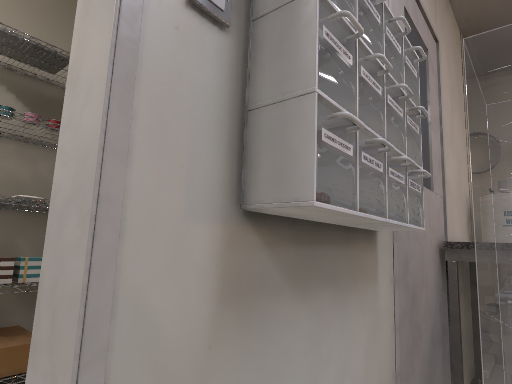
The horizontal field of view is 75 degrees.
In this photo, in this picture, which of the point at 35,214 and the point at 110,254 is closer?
the point at 110,254

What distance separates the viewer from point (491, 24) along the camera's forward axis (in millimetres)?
2671

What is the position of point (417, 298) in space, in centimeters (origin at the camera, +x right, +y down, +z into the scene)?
(65.3, 43.1, 135.8)

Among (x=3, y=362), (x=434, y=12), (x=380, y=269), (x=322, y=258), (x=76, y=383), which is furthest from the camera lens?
(x=434, y=12)

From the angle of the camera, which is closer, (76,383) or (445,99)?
(76,383)

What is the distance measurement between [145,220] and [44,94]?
2148mm

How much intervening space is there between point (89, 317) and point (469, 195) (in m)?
2.863

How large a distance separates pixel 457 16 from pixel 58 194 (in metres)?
3.133

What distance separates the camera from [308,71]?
0.509m

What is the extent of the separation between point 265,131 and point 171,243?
23.2cm

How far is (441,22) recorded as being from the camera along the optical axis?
2143 millimetres

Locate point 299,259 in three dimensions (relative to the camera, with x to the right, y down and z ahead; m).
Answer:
(0.089, 0.139, 0.689)

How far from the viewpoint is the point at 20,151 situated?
6.490 ft

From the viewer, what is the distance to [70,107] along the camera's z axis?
0.452m

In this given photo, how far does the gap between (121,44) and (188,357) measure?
41.6 centimetres

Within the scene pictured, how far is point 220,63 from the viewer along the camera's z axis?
54.7 cm

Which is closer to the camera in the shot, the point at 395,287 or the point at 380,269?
the point at 380,269

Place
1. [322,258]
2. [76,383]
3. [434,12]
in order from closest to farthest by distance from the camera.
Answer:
1. [76,383]
2. [322,258]
3. [434,12]

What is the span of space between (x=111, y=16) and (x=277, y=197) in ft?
1.057

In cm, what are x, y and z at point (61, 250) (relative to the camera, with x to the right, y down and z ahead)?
(-23.4, 7.0, 40.4)

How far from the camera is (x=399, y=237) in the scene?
123.2 cm

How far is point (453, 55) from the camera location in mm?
2433

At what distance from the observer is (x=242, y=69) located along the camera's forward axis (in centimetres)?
58.9
